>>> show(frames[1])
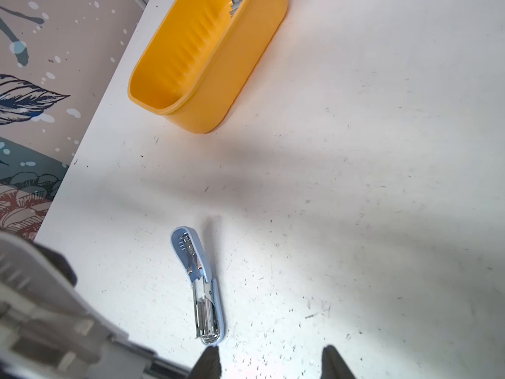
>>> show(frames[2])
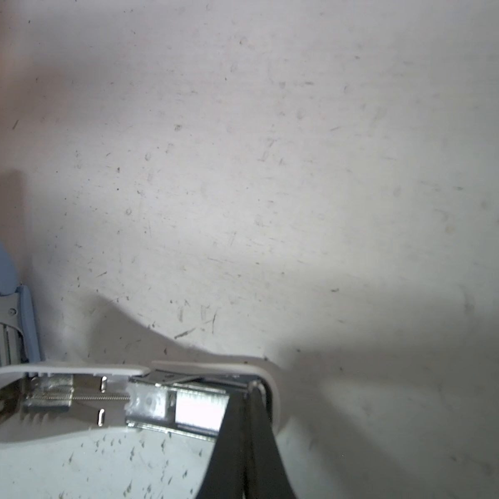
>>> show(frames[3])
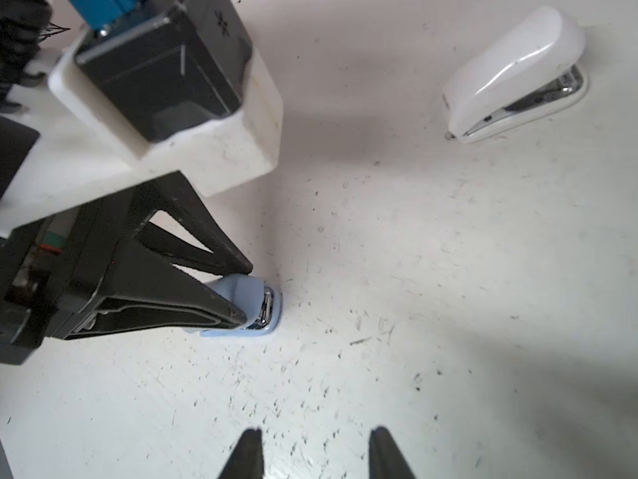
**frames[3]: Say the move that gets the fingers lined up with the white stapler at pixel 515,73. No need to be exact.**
I'd say 9 cm to the right and 7 cm up.

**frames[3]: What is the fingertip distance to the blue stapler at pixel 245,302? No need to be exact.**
10 cm in a straight line.

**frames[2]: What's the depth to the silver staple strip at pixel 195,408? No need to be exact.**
11 cm from the camera.

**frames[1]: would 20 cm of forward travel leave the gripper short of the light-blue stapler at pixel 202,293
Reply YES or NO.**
NO

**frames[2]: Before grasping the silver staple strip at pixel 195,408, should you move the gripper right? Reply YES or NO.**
NO

